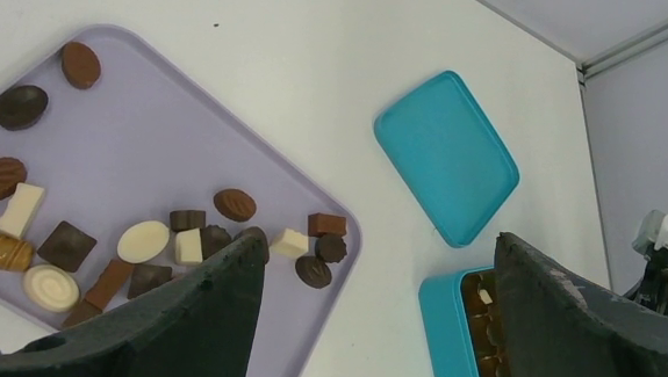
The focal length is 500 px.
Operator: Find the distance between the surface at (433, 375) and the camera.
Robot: 20.2 in
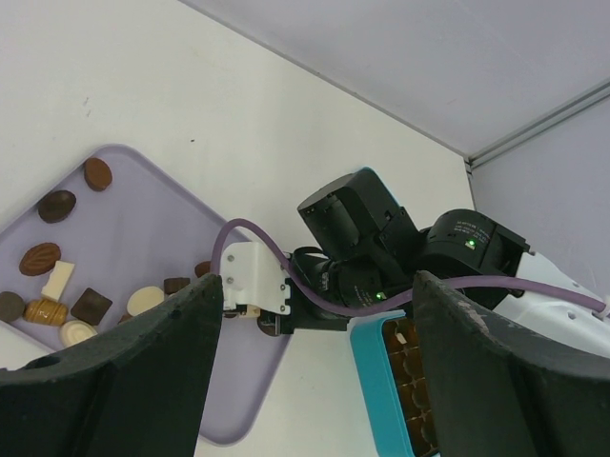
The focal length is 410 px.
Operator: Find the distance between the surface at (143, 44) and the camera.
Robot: 21.9 in
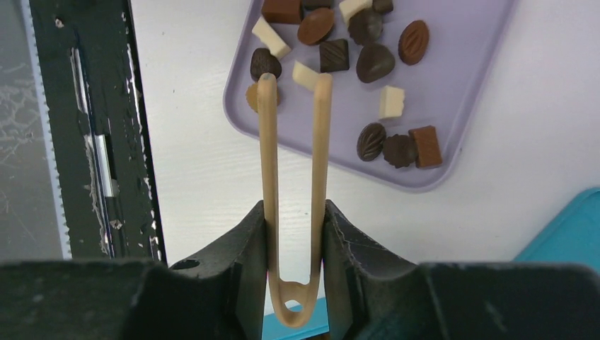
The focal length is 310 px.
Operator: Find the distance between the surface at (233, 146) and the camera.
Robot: 12.3 in
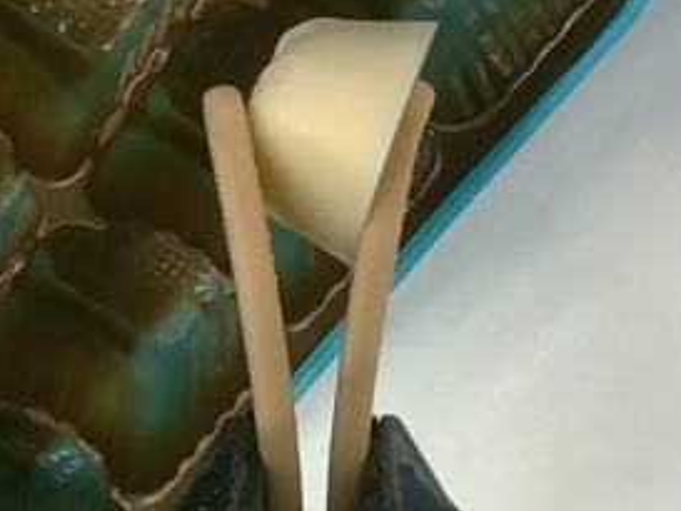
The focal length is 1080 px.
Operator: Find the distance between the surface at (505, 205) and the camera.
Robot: 8.8 in
